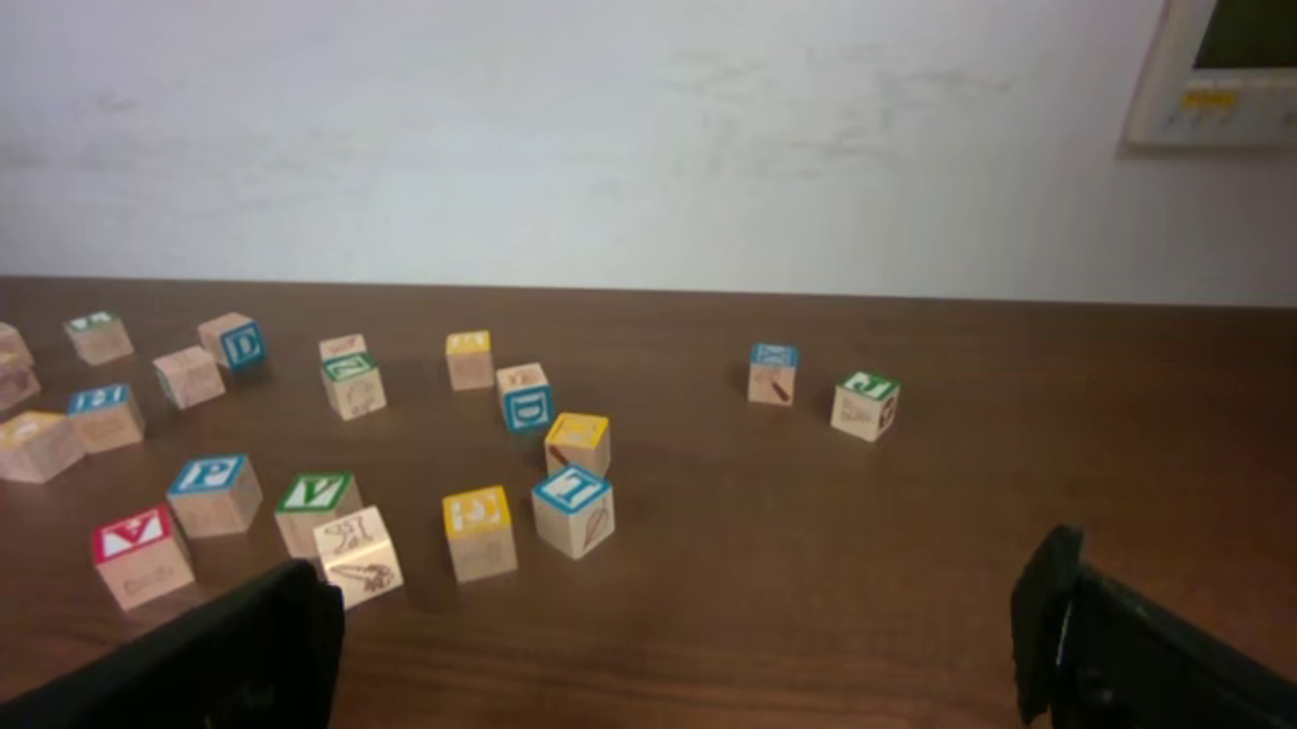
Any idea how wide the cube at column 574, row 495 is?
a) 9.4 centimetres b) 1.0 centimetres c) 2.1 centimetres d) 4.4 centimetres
d
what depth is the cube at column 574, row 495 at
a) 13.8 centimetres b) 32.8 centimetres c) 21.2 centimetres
b
